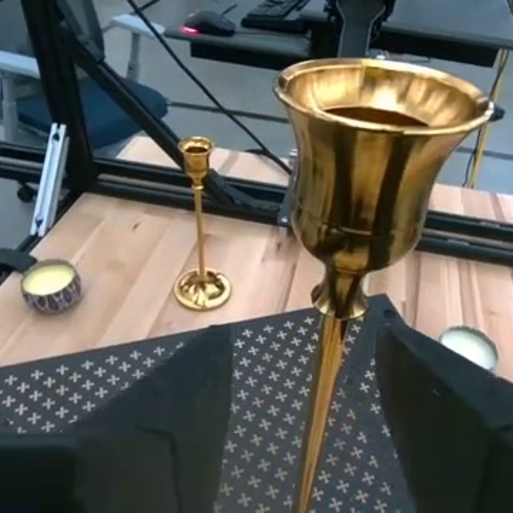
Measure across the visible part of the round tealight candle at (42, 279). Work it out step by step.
Actual span ≈ 5.7 cm
Opposite edges: (22, 282), (75, 276)
Span in pixels = √((75 − 22)² + (282 − 276)²) = 53 px
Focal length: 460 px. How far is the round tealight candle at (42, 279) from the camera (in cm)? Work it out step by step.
Distance = focal length × actual span ÷ span in pixels = 460 × 5.7 ÷ 53 = 49.5 cm
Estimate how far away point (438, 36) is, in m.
0.92
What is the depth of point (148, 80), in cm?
279.8
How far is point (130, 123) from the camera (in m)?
1.74
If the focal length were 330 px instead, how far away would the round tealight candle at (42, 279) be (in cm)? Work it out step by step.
Distance = focal length × actual span ÷ span in pixels = 330 × 5.7 ÷ 53 = 35.5 cm
